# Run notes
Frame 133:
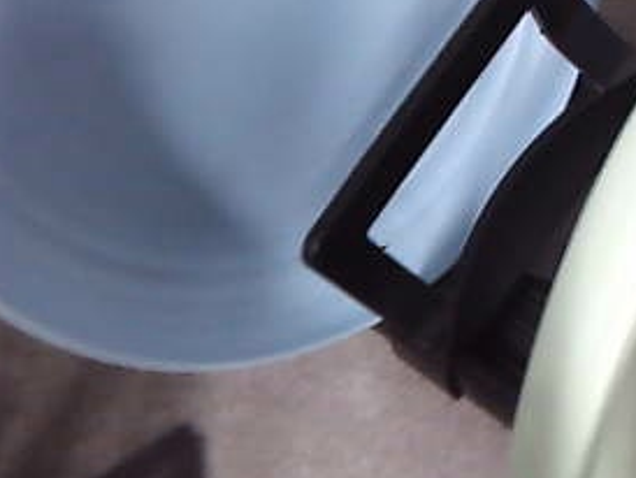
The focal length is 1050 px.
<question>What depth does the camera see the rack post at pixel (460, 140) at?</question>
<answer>29.8 centimeters</answer>
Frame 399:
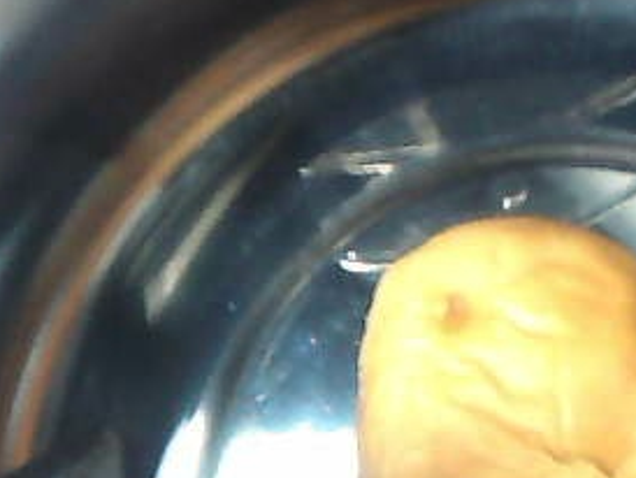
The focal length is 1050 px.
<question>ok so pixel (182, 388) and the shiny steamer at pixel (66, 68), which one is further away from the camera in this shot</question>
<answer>pixel (182, 388)</answer>
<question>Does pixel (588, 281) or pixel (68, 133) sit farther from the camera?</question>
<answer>pixel (68, 133)</answer>
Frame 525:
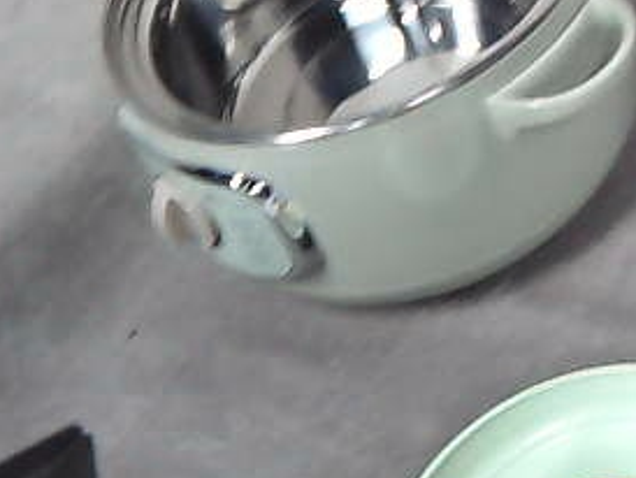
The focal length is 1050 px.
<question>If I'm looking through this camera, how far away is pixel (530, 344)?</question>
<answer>47.9 centimeters</answer>
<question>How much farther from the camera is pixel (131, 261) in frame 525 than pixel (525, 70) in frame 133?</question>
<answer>31.4 centimeters</answer>
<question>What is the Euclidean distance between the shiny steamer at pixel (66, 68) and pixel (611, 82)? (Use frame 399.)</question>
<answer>9.1 centimeters</answer>
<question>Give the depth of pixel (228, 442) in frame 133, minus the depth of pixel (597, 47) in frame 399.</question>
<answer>16.3 centimeters</answer>
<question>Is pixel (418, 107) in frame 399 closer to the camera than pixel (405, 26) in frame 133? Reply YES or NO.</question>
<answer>YES</answer>
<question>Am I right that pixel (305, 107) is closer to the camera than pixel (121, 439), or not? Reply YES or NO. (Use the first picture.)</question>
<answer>YES</answer>
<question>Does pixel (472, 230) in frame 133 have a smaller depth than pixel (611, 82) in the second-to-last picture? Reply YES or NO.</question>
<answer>NO</answer>
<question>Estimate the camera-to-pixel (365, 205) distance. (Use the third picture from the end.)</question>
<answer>26.4 centimeters</answer>
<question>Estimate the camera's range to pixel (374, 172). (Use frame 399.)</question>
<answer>19.1 centimeters</answer>
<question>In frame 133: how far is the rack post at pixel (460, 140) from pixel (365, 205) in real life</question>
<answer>4.8 centimeters</answer>
